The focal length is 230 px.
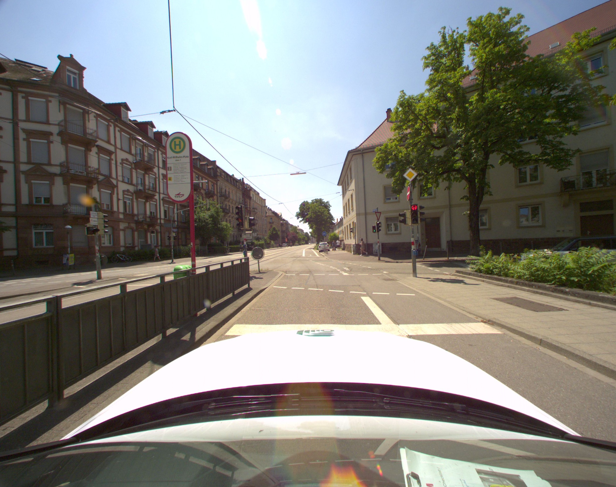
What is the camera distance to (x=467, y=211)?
52.6 feet

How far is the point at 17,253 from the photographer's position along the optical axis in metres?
19.7

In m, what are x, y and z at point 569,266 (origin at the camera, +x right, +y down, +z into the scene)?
(6.23, 0.59, 5.58)

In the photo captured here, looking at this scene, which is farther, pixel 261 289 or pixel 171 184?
pixel 261 289

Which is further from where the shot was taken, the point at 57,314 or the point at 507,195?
the point at 507,195

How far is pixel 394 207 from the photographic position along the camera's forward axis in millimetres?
21893

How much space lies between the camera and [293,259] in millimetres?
21226

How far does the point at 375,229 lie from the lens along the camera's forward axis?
18274mm

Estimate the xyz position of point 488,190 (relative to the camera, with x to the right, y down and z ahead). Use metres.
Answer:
(11.82, -3.39, 15.43)

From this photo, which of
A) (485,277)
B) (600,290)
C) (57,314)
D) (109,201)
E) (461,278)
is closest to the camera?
(600,290)

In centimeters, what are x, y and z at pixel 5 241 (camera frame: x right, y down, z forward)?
(-2581, -2, 1940)

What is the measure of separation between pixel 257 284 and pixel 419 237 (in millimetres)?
17358

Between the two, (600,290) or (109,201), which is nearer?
(600,290)

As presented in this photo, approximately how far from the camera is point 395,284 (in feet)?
26.9

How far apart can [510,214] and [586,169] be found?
4580 millimetres

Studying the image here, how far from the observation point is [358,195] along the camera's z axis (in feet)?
76.1

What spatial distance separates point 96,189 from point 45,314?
24.3 m

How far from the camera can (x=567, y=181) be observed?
49.4 ft

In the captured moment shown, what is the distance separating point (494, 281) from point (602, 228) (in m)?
14.8

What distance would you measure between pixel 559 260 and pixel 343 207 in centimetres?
2975

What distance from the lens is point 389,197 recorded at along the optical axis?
22.2m

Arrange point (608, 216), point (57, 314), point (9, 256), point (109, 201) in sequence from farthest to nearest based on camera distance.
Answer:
point (109, 201), point (9, 256), point (608, 216), point (57, 314)

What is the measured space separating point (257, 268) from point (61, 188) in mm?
21347
